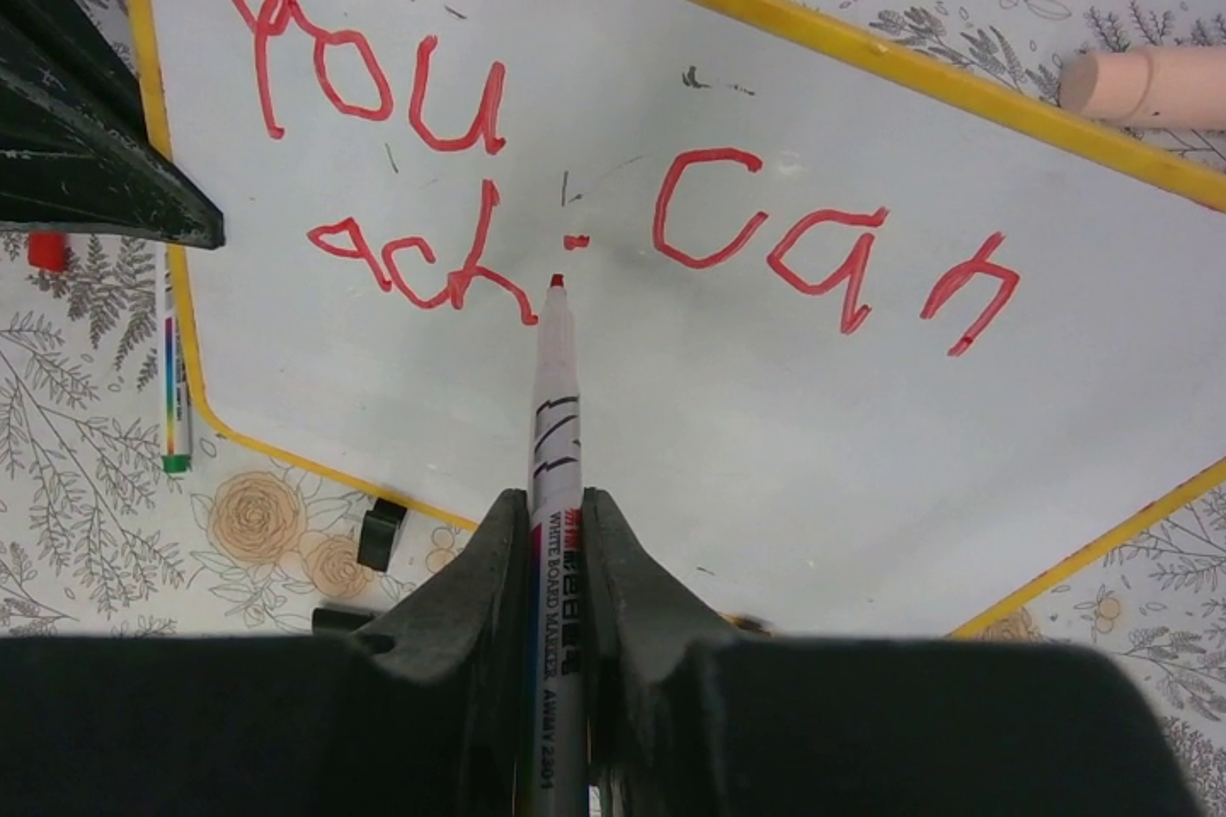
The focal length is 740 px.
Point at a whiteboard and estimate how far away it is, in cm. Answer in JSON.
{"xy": [855, 475], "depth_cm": 22.6}
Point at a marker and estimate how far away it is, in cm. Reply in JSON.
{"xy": [554, 761], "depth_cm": 9.6}
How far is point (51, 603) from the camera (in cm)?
30.7
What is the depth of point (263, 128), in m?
0.188
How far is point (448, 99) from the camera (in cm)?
17.2
